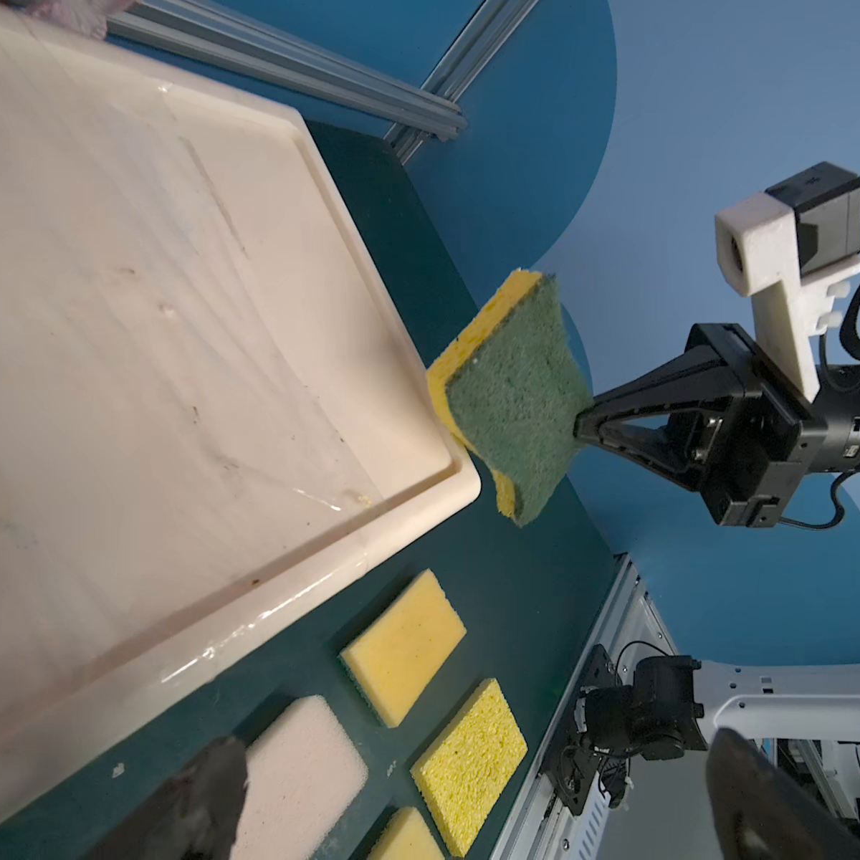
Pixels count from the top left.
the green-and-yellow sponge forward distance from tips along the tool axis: 14.2 centimeters
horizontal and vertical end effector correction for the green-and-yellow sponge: right: 1.6 centimeters / up: 1.2 centimeters
